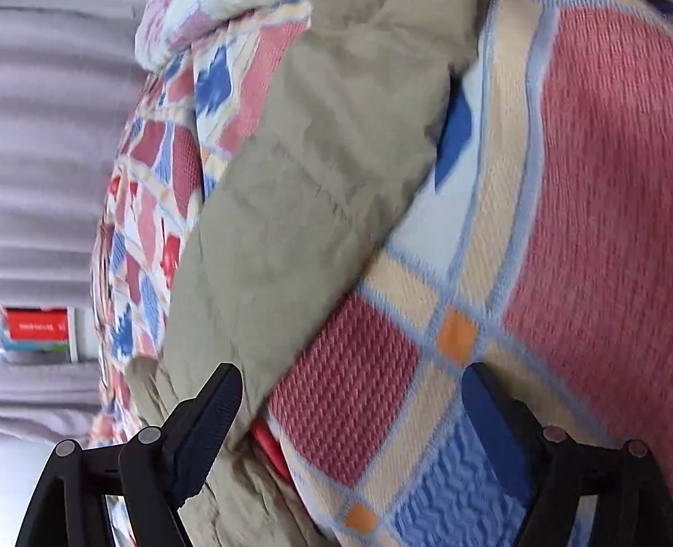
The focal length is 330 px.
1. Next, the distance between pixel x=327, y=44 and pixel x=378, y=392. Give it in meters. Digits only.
0.196
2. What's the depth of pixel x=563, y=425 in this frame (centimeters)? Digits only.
7.9
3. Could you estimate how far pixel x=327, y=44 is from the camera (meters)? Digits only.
0.163
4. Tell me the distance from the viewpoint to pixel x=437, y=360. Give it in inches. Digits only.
4.8
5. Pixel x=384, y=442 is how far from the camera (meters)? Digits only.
0.139
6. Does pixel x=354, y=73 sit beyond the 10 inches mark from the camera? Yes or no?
No
